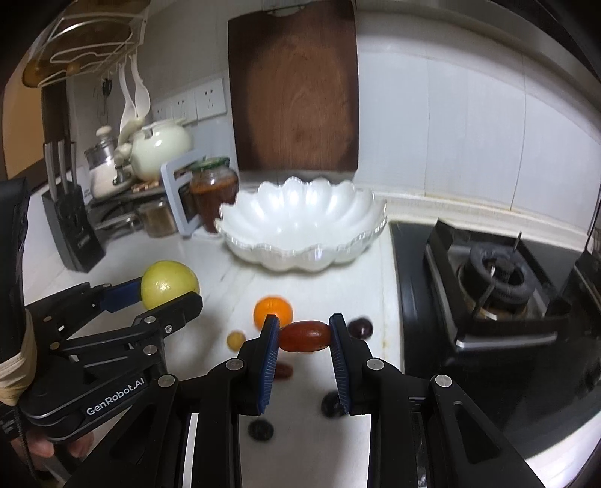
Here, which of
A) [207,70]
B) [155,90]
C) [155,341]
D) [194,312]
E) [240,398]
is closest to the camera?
[240,398]

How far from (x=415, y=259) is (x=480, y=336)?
174mm

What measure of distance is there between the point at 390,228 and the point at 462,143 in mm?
259

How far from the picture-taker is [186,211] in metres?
0.430

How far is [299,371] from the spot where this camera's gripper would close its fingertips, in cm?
11.4

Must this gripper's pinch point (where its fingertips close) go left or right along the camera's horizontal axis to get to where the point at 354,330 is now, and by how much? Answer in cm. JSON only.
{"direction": "right", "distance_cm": 5.1}

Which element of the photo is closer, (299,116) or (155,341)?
(155,341)

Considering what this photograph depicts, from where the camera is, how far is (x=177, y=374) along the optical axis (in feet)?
0.674

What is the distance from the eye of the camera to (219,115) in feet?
1.473

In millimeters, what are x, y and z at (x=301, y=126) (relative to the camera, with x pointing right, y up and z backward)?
(-5, 262, -408)

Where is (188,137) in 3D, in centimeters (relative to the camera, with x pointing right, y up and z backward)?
(-26.9, 28.0, -43.4)

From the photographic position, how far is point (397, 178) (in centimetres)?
45.3

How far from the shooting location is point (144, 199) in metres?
0.405

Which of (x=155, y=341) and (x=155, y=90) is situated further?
(x=155, y=90)

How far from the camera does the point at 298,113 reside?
394mm

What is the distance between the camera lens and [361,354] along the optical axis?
0.083 m

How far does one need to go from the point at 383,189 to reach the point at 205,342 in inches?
17.74

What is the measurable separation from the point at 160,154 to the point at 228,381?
50.0cm

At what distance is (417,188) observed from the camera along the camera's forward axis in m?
0.452

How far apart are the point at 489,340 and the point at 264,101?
1.792 feet

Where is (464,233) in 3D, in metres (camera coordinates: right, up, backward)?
(0.239, 0.037, -0.285)

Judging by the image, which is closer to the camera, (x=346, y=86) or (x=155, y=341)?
(x=155, y=341)

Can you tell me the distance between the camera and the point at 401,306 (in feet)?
0.891

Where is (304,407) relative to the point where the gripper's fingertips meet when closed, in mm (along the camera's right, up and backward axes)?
(-1, -100, -50)

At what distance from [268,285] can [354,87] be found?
15.08 inches

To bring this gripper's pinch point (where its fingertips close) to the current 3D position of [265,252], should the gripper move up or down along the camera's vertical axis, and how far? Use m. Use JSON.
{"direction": "up", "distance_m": 0.043}

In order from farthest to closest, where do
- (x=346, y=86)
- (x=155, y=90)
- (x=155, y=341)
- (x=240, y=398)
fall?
(x=155, y=90), (x=346, y=86), (x=155, y=341), (x=240, y=398)
